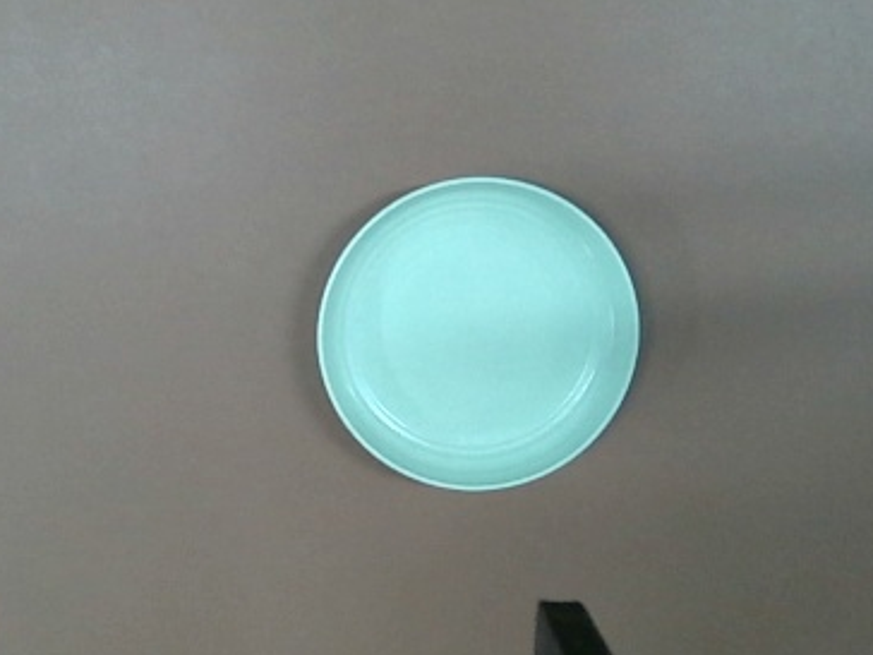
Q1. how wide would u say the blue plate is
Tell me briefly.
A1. Somewhere near 7.8 inches.

